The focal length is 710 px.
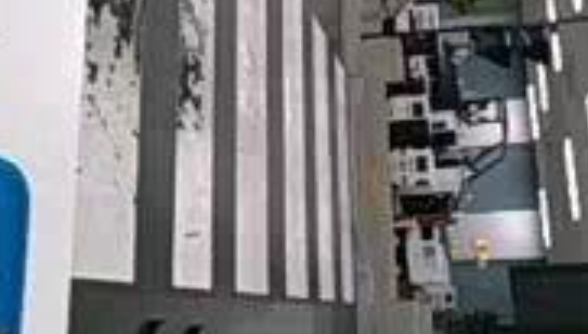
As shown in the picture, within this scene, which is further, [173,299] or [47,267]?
[173,299]

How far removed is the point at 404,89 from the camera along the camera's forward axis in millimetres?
7060

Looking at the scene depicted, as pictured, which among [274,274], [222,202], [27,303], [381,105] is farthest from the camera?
[381,105]

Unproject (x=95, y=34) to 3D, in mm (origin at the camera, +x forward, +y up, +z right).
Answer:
(2167, 419, -623)

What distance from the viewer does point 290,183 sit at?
449.3cm

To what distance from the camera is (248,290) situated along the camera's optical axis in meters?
3.507

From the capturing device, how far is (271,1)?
4333 mm

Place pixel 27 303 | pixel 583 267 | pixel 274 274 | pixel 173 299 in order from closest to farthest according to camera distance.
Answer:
pixel 27 303 → pixel 583 267 → pixel 173 299 → pixel 274 274

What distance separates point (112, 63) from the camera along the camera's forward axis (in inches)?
89.35

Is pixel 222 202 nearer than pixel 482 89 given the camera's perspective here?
Yes

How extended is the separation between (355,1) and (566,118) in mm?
2268

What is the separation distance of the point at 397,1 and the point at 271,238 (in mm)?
3762

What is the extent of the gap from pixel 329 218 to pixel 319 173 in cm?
45.7

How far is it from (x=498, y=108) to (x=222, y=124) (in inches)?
171.91

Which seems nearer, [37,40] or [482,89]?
[37,40]

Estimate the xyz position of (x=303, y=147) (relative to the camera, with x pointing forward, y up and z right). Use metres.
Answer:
(4.916, 0.142, 0.060)

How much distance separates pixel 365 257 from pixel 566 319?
17.707ft

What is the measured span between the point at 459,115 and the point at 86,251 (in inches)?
217.05

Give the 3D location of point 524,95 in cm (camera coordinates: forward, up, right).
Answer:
(687.0, 70.1, 221.7)

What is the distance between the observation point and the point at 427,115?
277.90 inches

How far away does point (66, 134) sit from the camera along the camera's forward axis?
0.618m

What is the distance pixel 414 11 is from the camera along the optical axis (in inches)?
273.07

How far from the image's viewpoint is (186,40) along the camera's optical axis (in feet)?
9.627
